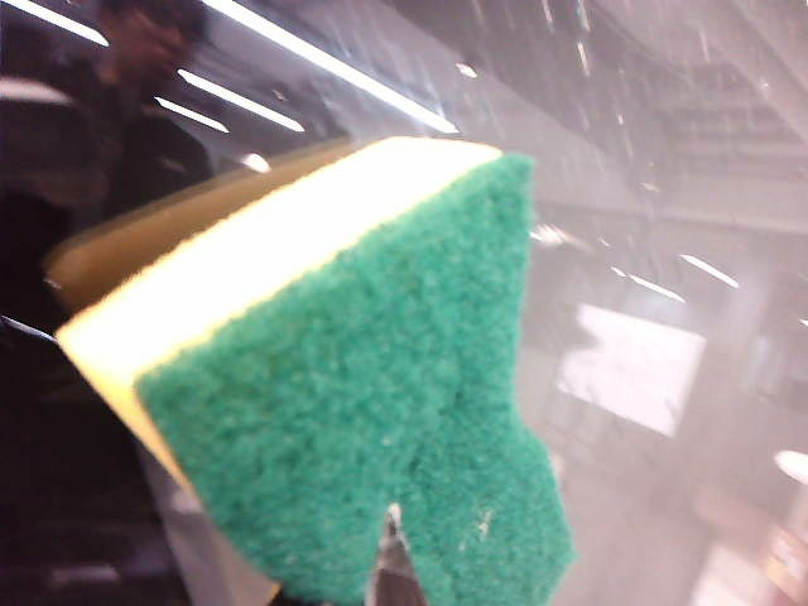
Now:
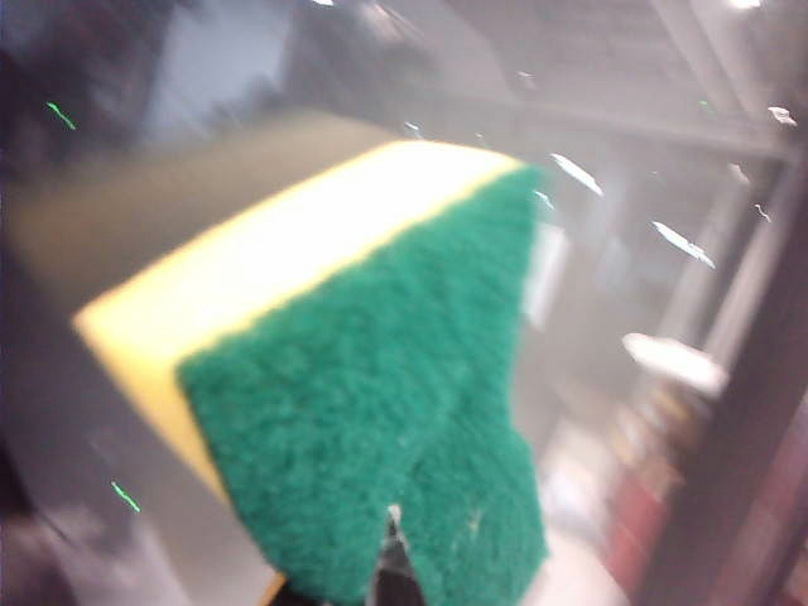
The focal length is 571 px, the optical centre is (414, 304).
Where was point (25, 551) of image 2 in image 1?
out of view
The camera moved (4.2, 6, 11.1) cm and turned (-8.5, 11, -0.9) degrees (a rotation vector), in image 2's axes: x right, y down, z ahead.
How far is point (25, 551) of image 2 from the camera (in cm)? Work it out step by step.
Match in image 1: out of view, so can't triangulate
Depth by eye: about 74.7 cm
